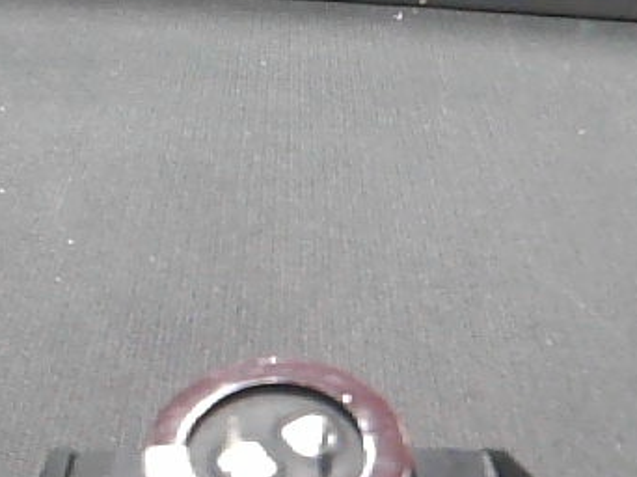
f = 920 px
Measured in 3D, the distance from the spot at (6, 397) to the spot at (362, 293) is 0.12m.
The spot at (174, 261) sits 0.31m from the camera.
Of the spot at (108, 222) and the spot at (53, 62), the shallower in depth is the spot at (108, 222).
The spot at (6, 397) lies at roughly 0.25m from the camera.
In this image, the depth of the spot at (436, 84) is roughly 0.44m.
